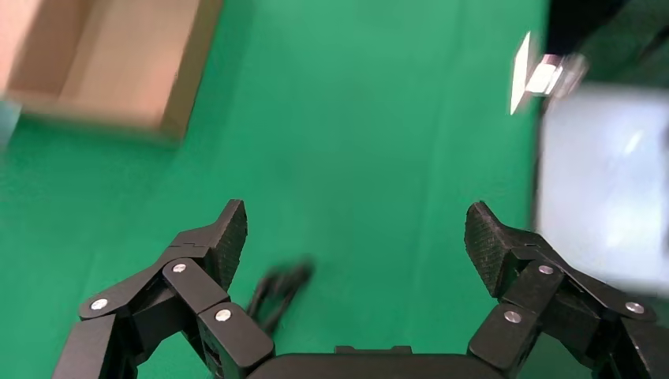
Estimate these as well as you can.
In camera coordinates, point 316,24 has a depth of 41.3 cm.
The depth of point 170,200 is 38.0 cm.
The range from the camera to point 87,178 is 39.0 cm.
The photo places point 239,290 at a depth of 35.6 cm.
